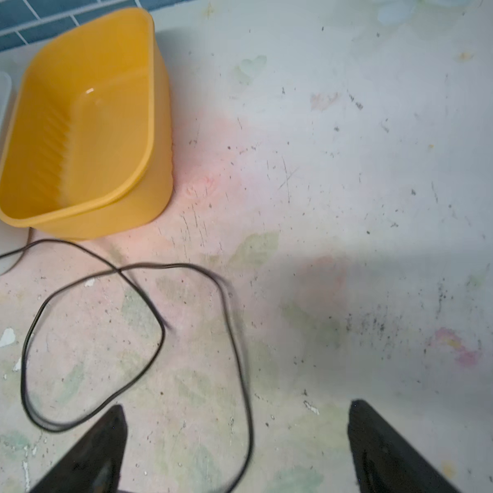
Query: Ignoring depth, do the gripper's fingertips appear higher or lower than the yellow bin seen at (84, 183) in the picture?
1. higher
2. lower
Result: 2
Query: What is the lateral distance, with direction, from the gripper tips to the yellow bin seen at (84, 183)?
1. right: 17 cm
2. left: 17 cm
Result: 2
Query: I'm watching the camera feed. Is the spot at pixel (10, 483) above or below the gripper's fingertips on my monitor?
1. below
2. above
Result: 1
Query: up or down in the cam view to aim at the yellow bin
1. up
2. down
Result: 1
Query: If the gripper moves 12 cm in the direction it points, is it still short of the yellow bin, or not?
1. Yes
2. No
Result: 1
